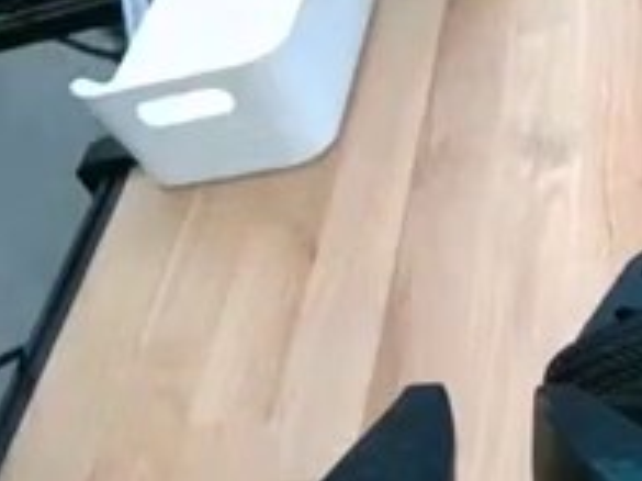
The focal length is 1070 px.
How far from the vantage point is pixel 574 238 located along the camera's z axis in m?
0.494

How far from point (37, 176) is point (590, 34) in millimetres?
1843

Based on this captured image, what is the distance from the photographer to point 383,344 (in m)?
0.497

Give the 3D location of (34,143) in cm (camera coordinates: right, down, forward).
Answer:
(-61.6, -21.1, 237.8)

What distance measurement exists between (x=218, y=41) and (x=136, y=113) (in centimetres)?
9.9

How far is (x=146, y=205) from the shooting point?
2.123ft

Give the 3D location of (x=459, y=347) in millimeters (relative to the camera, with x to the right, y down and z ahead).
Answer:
(63, 48, 477)

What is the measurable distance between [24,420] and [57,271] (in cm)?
10.7

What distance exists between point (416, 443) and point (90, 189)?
63.4 centimetres

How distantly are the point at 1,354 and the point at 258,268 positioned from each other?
154mm

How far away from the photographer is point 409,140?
593mm

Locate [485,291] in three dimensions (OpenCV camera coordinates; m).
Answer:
(0.077, 0.024, 0.494)

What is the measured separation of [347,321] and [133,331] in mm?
126

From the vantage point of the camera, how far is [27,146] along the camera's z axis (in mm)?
2378

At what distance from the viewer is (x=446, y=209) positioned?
543 mm

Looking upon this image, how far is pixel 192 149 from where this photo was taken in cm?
61.6

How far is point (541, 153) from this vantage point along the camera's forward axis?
0.542 m

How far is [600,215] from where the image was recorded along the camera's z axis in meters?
0.497
